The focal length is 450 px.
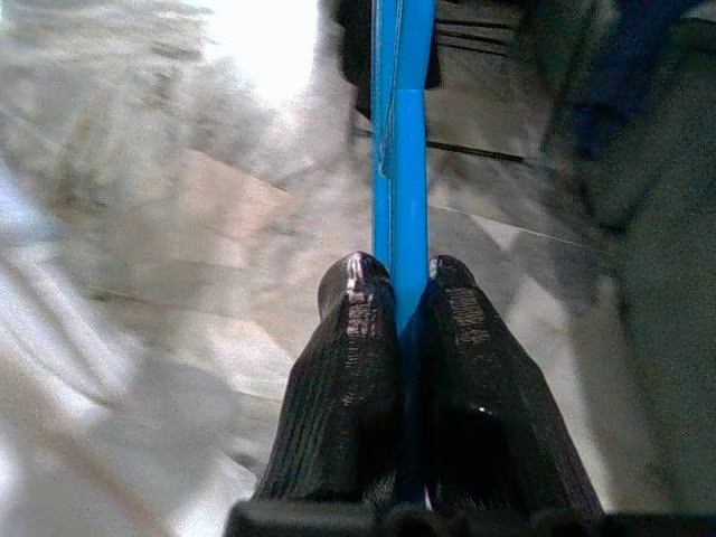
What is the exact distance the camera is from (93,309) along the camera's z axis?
0.885m

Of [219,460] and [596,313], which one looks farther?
[596,313]

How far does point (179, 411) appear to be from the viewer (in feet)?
2.628

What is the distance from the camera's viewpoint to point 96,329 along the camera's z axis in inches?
34.02

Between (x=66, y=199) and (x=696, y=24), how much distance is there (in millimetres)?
1362

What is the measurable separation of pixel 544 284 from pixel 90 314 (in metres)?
0.964

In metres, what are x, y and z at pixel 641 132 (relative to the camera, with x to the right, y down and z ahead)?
(0.611, -0.281, 0.980)

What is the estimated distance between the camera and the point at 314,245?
1037 millimetres

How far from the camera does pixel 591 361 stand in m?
0.919

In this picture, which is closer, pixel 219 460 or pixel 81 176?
pixel 219 460

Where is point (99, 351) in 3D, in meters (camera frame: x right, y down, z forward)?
(-0.487, 0.168, 0.841)

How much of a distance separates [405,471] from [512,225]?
1.160 m

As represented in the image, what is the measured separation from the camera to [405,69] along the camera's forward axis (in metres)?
0.098

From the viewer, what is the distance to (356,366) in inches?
2.38

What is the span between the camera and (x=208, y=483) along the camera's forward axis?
73.4 cm

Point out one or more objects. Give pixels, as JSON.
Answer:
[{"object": "blue hanger", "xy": [401, 144]}]

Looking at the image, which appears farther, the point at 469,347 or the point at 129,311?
the point at 129,311

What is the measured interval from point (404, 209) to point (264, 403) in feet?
2.627
